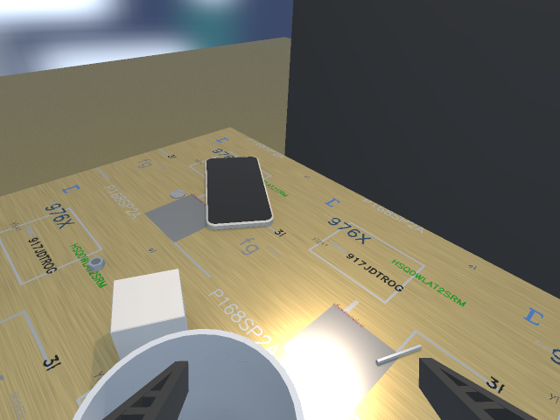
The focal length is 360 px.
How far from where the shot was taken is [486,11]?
0.43 metres

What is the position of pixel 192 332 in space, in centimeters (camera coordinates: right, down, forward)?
(-4.2, 5.9, 17.3)

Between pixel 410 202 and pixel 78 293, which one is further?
pixel 410 202

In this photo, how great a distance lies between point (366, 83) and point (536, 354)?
44.0 cm

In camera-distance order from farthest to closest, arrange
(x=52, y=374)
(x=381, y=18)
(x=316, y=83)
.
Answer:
(x=316, y=83), (x=381, y=18), (x=52, y=374)

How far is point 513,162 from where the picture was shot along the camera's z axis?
1.543ft

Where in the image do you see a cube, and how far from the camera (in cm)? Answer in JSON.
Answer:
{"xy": [146, 310], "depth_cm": 25.5}

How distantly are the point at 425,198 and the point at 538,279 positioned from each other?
0.620ft

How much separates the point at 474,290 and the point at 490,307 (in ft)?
0.07

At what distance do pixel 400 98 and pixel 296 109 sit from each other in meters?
0.23

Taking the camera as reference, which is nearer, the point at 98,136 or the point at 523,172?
the point at 523,172

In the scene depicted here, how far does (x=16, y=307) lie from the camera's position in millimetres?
310

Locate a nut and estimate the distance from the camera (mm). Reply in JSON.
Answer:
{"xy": [94, 264], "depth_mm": 345}

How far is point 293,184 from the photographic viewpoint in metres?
0.49

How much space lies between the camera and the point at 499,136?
471 millimetres

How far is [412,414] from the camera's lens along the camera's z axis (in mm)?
252

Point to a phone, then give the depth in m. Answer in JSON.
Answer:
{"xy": [236, 193], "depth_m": 0.453}

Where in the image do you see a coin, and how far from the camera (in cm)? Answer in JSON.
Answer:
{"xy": [178, 193], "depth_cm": 45.9}

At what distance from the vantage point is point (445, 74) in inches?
19.29

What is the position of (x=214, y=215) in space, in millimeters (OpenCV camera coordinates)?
(-75, 7, 414)

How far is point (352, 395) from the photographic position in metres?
0.26
